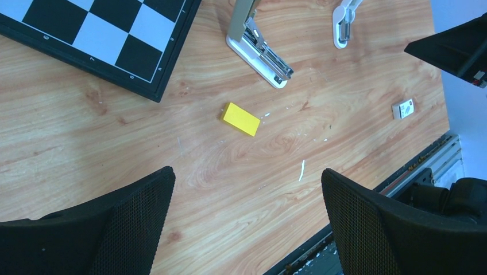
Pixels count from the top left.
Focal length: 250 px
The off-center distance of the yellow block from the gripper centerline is 17 millimetres left.
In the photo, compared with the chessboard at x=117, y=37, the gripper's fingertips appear lower.
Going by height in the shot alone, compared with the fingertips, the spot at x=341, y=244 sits lower.
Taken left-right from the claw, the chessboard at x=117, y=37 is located 126 millimetres left.
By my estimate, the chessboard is 234 millimetres from the camera.
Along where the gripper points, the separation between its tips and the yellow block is 142 millimetres.
